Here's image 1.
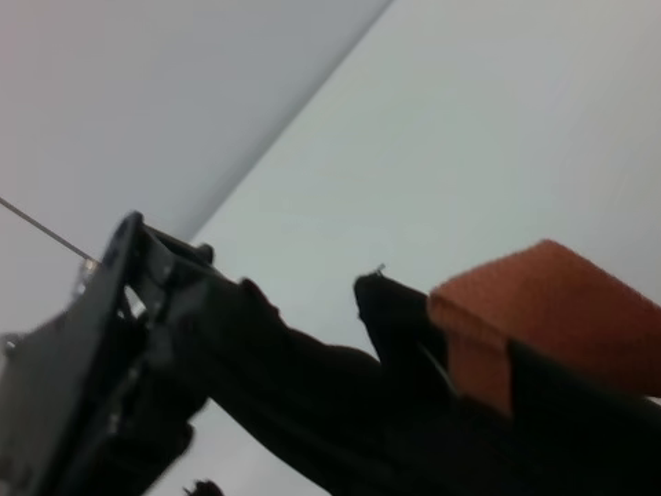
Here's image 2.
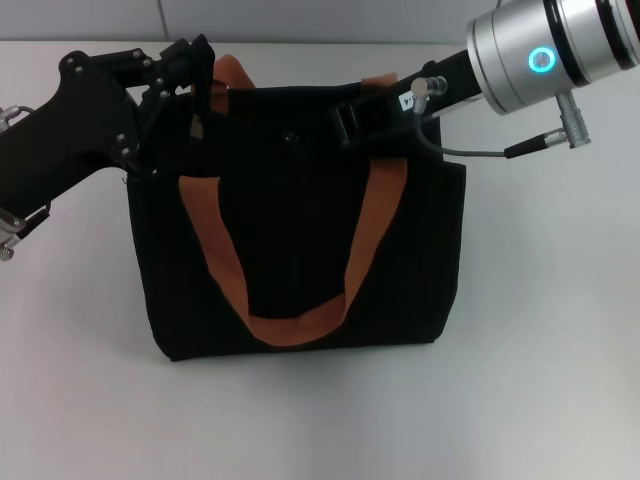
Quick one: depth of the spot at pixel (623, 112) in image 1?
About 49.9 centimetres
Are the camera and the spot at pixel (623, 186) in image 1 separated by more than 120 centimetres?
No
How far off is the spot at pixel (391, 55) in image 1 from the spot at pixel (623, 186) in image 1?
About 29.0 centimetres
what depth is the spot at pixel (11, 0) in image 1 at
About 62.9 centimetres
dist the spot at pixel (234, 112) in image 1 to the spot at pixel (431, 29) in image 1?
About 18.8 centimetres
